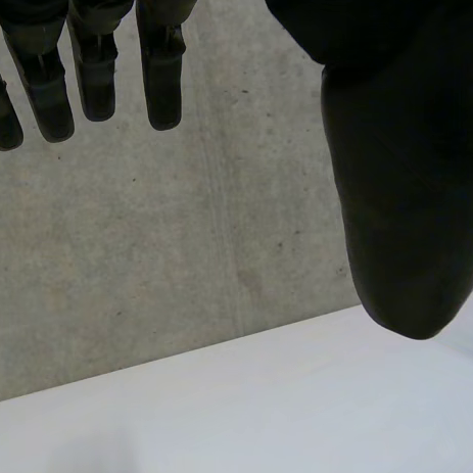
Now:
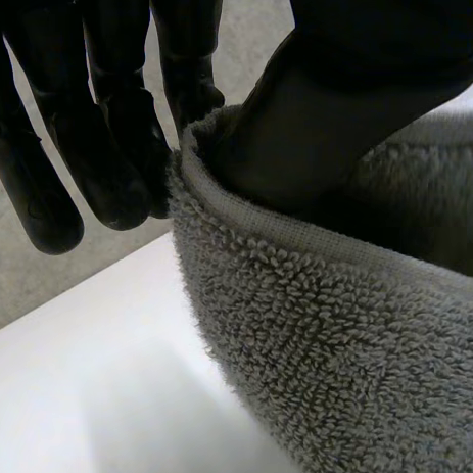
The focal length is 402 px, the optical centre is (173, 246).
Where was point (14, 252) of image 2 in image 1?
[90, 324]
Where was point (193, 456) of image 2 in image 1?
out of view
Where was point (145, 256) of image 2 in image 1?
[200, 360]
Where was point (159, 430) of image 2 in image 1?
out of view
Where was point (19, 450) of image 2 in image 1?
out of view
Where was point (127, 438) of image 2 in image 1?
out of view
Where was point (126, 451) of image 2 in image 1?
out of view
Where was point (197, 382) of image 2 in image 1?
out of view
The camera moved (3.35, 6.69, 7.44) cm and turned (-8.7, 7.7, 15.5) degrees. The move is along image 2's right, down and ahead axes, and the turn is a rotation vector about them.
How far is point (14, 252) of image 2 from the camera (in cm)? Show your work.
Match in image 1: (90, 324)
Lens distortion: small
With the camera's turn undone = (90, 324) rotated by (8.7, -7.7, -15.5) degrees = (51, 291)
Parallax in y = 291 - 252 = 39 px
Pixels from centre = 291 - 246 = 45 px
Depth = (focal length * move down - pixels from centre * move ahead) / parallax = (402 * 6.69 - 45 * 7.44) / 39 = (2689.38 - 334.8) / 39 = 2354.58 / 39 = 60.4 cm
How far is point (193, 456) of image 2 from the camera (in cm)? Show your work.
Match in image 1: out of view, so can't triangulate
Estimated depth ~ 27.8 cm
